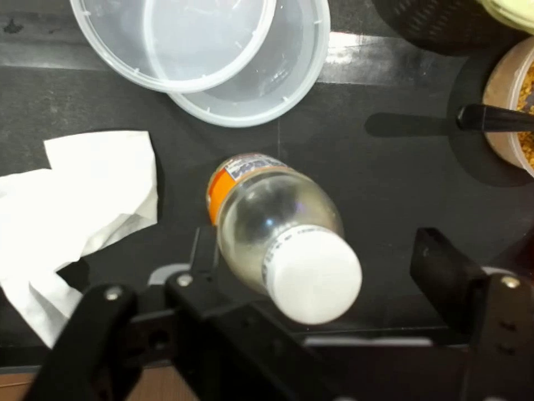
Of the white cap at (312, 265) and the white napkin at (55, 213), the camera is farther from the white napkin.
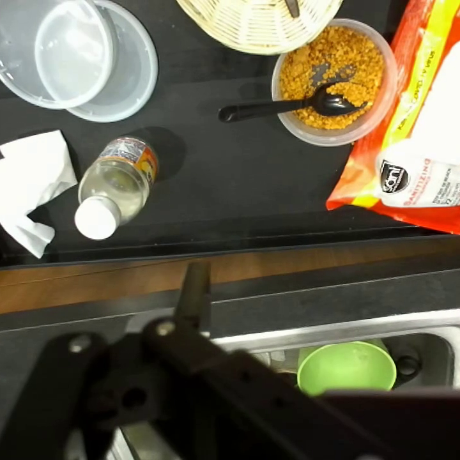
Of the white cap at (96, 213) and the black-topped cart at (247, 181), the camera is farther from the black-topped cart.
